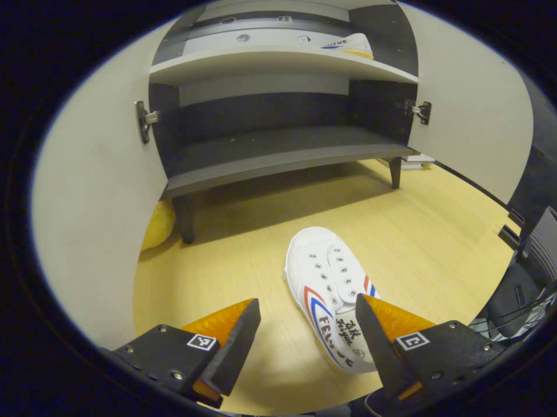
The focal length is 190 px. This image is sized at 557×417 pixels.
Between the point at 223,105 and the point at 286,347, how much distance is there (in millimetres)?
517

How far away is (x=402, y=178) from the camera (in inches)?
16.43

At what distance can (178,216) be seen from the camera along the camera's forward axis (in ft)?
0.872

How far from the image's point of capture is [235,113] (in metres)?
0.388

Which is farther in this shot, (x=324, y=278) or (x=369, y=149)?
(x=369, y=149)

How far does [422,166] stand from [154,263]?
80.2cm

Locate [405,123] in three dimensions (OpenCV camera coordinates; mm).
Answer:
(263, -215, 289)

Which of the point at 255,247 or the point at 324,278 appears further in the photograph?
the point at 255,247

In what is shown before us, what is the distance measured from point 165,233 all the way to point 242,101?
0.363m

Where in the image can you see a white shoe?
[332, 295]

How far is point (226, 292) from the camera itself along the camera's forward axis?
0.214 meters

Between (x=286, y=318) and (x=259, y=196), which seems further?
(x=259, y=196)

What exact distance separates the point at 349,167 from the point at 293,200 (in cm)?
22.2

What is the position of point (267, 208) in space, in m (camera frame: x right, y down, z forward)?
(-0.021, -0.001, 0.348)

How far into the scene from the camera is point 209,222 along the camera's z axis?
1.072ft

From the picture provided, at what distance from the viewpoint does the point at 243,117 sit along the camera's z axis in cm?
40.1

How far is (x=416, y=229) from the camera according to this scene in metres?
0.267

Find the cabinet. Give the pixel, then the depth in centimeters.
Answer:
(278, 156), 26.8 centimeters

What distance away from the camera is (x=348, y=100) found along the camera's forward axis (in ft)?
1.393
